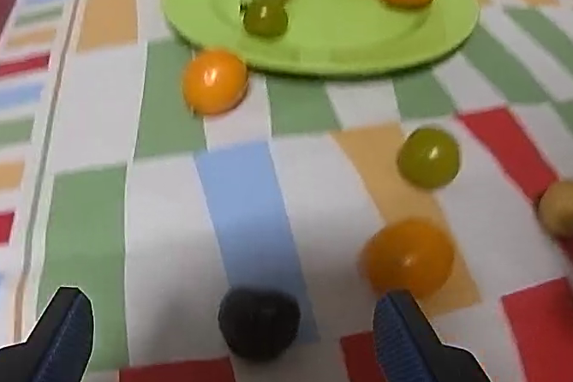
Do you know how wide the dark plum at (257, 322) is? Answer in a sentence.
The width of the dark plum at (257, 322) is 27 millimetres.

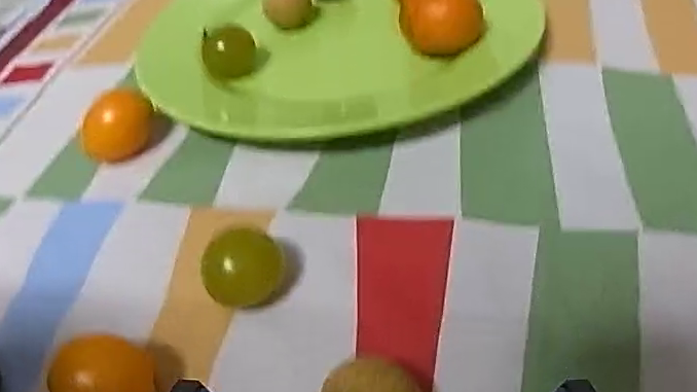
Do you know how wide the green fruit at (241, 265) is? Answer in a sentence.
The width of the green fruit at (241, 265) is 29 millimetres.

